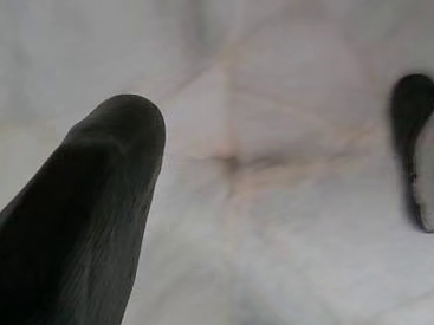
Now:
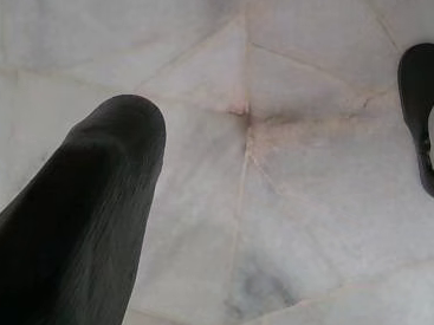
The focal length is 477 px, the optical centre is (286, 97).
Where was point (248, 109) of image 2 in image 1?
[234, 153]
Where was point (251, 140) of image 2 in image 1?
[237, 184]
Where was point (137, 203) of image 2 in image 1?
on the gripper
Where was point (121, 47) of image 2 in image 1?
[101, 96]
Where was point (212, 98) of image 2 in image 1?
[196, 144]
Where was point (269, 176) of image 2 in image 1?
[257, 220]
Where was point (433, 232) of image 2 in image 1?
[426, 269]
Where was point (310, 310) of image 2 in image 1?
out of view
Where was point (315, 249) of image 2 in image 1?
[308, 293]
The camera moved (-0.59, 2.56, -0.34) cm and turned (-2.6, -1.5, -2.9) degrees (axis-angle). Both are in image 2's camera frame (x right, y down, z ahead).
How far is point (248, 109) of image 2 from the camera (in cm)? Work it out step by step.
In image 1: (234, 153)
Lens distortion: small
With the camera's turn undone = (234, 153) rotated by (2.6, 1.5, 2.9) degrees = (245, 129)
Shift in y = 129 − 109 = 20 px
Pixels from centre = 129 − 97 = 32 px
Depth = (focal length × move down − pixels from centre × move ahead) ÷ shift = (477 × 2.56 − 32 × (-0.34)) ÷ 20 = (1221.12 − (-10.88)) ÷ 20 = 1232 ÷ 20 = 61.6 cm
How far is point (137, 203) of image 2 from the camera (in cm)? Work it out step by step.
In image 1: it moves with the camera, so can't triangulate
Depth by eye ≈ 8.4 cm
